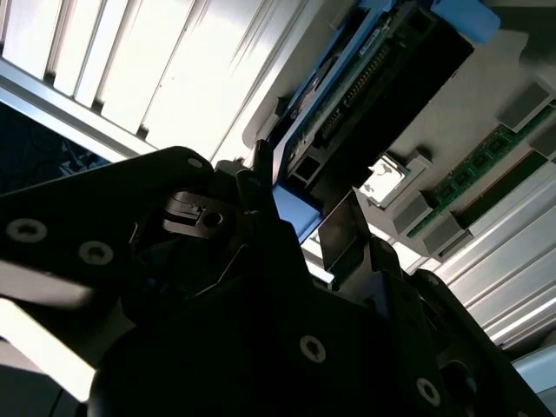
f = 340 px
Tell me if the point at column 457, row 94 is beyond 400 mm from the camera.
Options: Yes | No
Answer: No
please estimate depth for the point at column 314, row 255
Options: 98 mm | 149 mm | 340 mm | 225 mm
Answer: 340 mm
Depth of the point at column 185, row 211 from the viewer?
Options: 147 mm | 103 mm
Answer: 103 mm
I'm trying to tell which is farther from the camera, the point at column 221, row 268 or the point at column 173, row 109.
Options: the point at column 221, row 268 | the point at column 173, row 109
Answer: the point at column 173, row 109
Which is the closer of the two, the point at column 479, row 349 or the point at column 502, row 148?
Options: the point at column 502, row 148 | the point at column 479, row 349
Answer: the point at column 479, row 349
